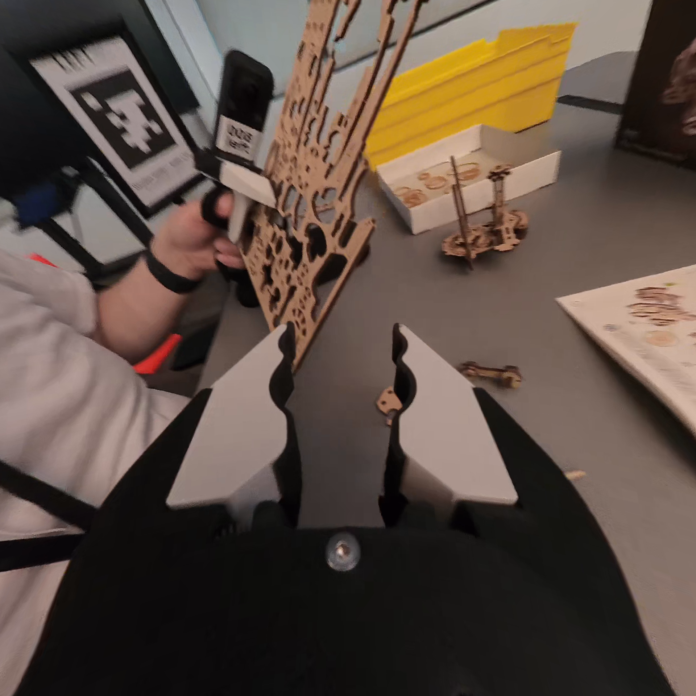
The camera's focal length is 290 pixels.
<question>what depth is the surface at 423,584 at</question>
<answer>About 1.8 in</answer>
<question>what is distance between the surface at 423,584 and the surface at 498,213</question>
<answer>About 11.7 in</answer>
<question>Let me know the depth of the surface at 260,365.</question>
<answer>About 4.0 in</answer>
